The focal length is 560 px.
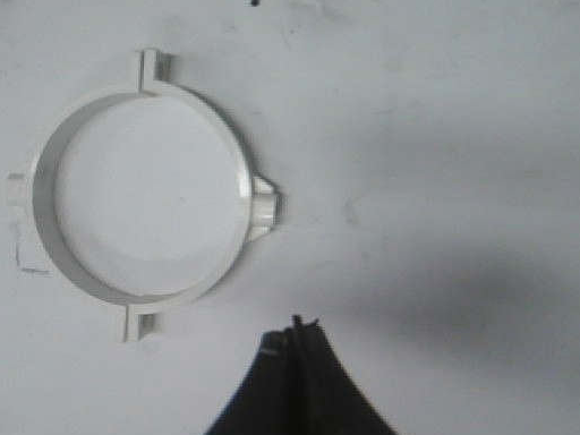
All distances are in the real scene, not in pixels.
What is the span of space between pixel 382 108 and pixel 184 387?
7.32 inches

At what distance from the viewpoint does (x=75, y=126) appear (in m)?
0.292

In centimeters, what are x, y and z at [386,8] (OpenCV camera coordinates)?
(4.8, -10.4, 28.1)

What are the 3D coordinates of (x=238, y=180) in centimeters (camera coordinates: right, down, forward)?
(-2.6, -1.9, 28.3)

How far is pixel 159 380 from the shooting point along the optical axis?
31.1 centimetres

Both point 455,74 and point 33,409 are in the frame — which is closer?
point 455,74

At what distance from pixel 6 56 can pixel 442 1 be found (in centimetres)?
23.0

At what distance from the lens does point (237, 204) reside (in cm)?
29.8

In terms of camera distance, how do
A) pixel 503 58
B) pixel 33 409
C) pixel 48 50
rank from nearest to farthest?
pixel 503 58
pixel 48 50
pixel 33 409

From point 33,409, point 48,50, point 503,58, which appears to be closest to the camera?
point 503,58

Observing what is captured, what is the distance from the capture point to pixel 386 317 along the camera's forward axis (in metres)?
0.296

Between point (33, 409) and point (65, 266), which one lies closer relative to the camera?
point (65, 266)

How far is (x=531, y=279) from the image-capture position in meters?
0.287

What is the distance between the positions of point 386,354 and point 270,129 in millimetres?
134

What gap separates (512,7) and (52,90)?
24.0cm

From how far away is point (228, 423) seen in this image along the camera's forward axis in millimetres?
79

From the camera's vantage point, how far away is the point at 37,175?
0.949 ft

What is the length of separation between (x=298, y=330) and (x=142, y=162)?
209 mm

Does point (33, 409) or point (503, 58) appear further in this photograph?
point (33, 409)

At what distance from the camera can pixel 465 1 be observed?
0.277 m

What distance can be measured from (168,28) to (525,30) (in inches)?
7.05

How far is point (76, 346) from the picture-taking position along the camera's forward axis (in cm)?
31.4

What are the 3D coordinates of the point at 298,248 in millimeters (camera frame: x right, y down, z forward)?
(5, 17, 297)
